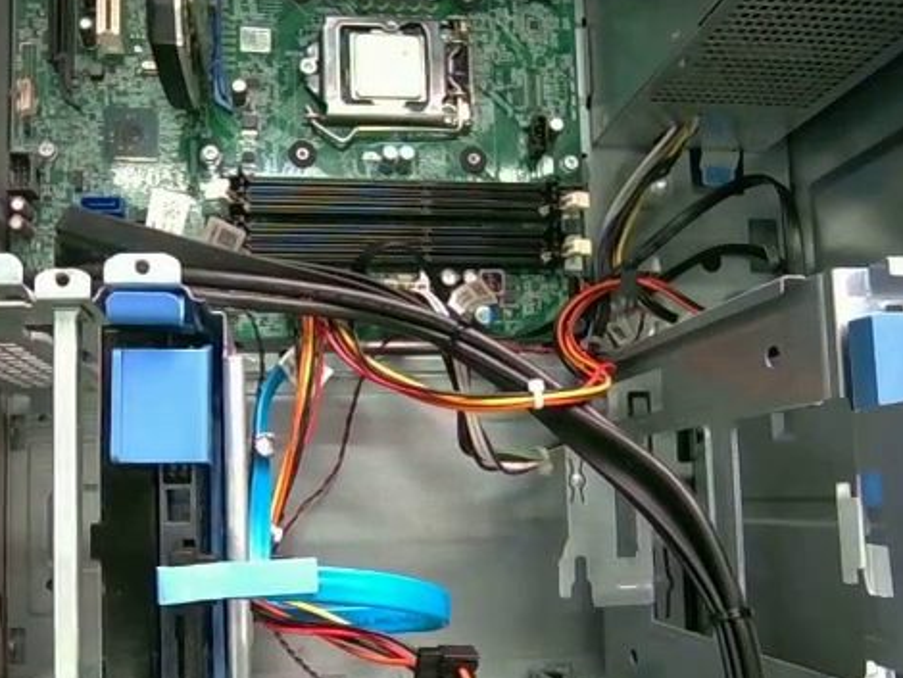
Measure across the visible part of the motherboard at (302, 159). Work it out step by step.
Physical size ≈ 24.5 cm
Opposite edges: (10, 159), (581, 159)
Size in the image = 581 - 10 = 571 px
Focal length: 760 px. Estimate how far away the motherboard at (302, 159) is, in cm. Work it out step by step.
Distance = focal length × physical size / size in the image = 760 × 24.5 / 571 = 32.6 cm
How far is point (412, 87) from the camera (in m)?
0.329
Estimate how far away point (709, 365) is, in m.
0.246
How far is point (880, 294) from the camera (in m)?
0.191
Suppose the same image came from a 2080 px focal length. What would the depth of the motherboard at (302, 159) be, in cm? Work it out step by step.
Distance = focal length × physical size / size in the image = 2080 × 24.5 / 571 = 89.2 cm
